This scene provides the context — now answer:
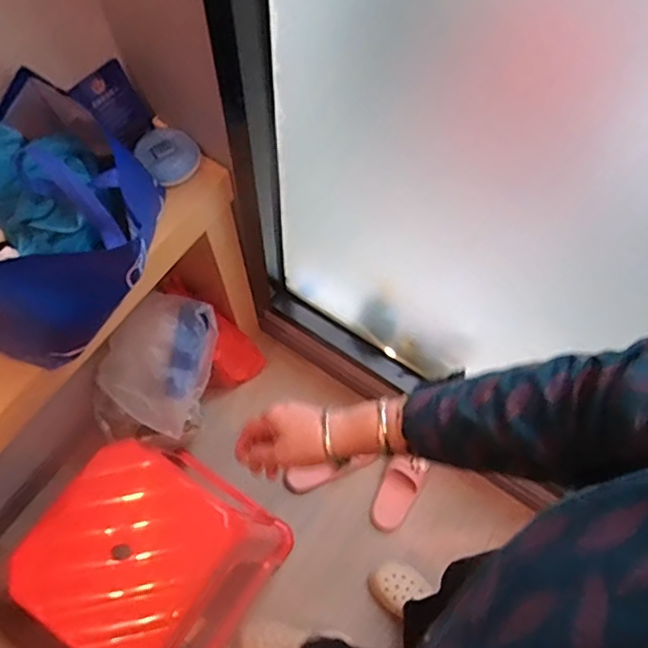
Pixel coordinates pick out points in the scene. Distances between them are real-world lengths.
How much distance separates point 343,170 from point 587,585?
66.6 cm

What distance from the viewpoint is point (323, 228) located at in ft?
3.05

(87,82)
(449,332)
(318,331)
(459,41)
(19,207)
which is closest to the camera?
(459,41)

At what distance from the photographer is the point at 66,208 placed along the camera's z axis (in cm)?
64.7

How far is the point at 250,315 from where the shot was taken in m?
1.22

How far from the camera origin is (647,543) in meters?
0.22

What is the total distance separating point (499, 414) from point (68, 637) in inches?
27.61

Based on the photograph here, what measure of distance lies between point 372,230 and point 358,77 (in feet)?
0.81

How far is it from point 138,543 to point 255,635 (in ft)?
1.16

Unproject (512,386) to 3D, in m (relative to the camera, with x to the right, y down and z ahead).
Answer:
(0.145, 0.048, 0.430)

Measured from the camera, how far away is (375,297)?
3.330 ft

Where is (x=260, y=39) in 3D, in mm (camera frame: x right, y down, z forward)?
(-74, -331, 651)

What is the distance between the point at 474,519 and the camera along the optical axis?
45.44 inches

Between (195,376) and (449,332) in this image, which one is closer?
(449,332)

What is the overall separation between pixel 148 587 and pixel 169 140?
672 mm

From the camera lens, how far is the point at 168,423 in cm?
107.2

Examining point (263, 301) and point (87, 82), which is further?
point (263, 301)

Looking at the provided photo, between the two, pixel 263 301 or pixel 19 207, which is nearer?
pixel 19 207

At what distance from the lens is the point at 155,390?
1.07 meters

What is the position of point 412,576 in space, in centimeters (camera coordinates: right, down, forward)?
(17.7, 50.7, 112.4)

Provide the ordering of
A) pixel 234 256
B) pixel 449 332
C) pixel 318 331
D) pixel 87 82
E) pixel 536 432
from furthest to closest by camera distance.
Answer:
pixel 318 331
pixel 234 256
pixel 449 332
pixel 87 82
pixel 536 432

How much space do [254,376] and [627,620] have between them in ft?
3.62

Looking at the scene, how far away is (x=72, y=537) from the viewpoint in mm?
845
